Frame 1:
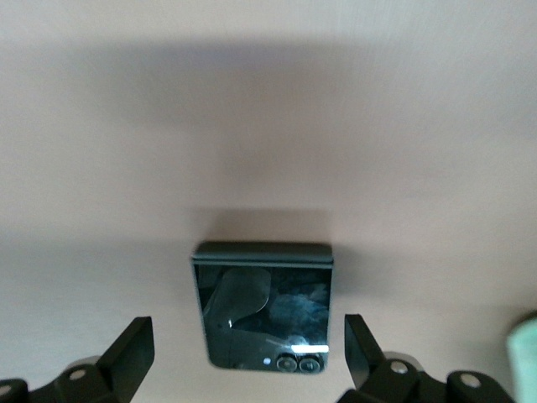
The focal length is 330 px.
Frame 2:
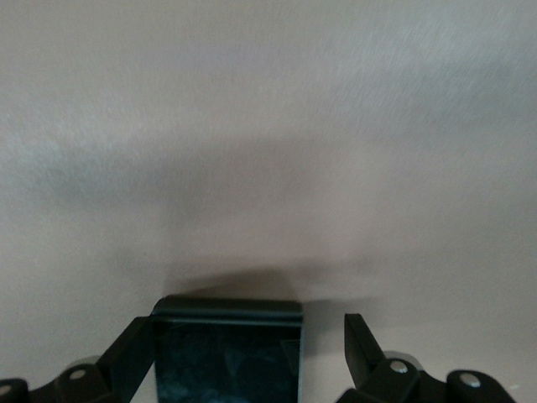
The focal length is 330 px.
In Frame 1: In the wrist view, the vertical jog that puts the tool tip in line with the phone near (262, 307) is 0.4 centimeters up.
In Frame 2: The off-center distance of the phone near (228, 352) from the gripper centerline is 0.9 centimeters to the left.
